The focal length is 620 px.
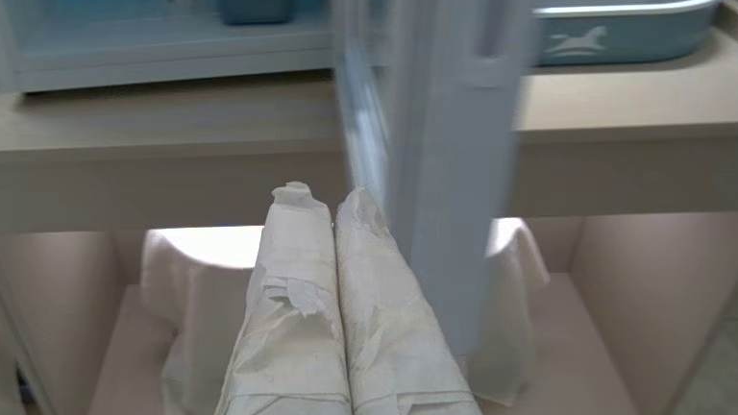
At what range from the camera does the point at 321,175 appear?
0.596 metres

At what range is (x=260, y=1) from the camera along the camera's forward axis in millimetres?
621

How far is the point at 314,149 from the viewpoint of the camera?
22.72 inches

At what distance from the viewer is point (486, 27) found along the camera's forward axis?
237 millimetres

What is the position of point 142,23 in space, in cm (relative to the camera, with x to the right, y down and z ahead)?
(-24.0, -19.4, 65.0)

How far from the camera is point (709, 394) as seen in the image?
147.1cm

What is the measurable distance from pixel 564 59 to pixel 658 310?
40.4 cm

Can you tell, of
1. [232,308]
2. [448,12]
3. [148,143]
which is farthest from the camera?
[232,308]

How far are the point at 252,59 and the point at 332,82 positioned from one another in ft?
0.282

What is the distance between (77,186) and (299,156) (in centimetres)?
21.8

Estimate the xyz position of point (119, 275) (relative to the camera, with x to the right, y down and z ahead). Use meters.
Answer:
(-0.444, 0.119, 1.057)

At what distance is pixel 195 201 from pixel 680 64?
517 millimetres

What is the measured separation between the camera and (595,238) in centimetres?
109.7

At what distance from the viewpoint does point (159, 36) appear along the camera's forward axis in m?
0.623

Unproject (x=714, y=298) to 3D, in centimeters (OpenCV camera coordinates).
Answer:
(40.1, 11.0, 79.3)

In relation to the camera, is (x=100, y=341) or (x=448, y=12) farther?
(x=100, y=341)

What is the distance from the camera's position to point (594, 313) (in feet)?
3.566

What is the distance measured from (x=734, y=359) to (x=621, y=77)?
1156 mm

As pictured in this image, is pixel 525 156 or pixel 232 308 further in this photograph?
pixel 232 308

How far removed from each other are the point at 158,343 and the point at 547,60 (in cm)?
71.2

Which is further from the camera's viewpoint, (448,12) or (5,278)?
(5,278)

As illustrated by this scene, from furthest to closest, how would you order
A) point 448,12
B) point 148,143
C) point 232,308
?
1. point 232,308
2. point 148,143
3. point 448,12

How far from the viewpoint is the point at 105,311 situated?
967 mm
